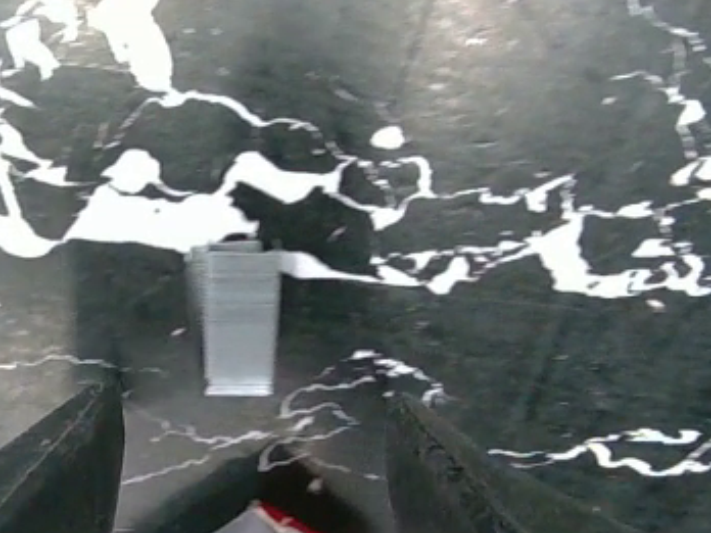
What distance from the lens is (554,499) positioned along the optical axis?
0.10m

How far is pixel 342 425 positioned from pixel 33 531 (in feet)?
0.25

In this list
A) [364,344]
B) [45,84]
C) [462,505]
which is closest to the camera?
[462,505]

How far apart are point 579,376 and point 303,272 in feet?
0.19

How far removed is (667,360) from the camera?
0.534ft

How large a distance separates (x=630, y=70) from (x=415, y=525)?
82 mm

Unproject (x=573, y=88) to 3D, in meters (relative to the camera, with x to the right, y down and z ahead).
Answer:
(0.036, -0.029, 0.140)

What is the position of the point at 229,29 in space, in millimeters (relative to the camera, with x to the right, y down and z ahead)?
(-20, -38, 128)

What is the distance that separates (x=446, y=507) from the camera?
9.8 centimetres

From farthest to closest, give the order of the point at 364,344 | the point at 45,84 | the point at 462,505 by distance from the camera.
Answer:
the point at 364,344
the point at 45,84
the point at 462,505

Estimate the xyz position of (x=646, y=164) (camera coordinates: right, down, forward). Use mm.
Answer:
(50, -18, 146)

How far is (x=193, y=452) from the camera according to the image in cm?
15.6

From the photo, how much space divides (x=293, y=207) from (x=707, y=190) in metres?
0.07

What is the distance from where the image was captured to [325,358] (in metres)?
0.15

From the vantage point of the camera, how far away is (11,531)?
8.1 cm

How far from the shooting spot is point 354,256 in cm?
14.5

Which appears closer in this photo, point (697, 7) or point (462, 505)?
point (462, 505)

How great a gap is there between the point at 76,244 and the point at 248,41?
0.149ft

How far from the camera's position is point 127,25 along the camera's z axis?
12.5cm

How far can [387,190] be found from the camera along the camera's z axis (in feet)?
0.46

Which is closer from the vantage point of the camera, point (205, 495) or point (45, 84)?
point (45, 84)

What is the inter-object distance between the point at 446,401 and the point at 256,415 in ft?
0.12

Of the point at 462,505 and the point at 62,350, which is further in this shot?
the point at 62,350
